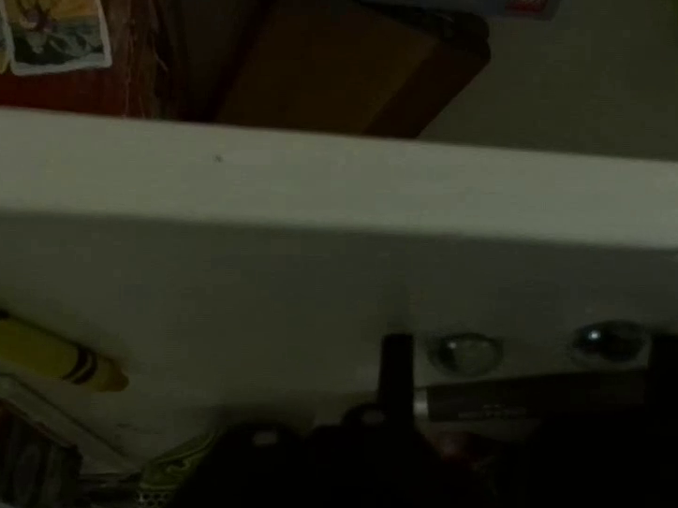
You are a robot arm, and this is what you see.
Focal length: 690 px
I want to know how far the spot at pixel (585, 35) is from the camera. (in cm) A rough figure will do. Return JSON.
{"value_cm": 43}
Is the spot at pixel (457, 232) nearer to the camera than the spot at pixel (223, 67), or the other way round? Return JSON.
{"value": "spot at pixel (457, 232)"}
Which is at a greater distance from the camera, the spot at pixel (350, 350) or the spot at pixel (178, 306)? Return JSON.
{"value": "spot at pixel (350, 350)"}
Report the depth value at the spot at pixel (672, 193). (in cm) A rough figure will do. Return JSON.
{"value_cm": 13}
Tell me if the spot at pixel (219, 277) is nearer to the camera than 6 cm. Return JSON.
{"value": false}
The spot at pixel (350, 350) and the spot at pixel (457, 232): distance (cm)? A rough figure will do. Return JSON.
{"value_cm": 6}
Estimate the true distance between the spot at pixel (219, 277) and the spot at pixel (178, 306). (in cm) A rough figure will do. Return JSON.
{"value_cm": 2}
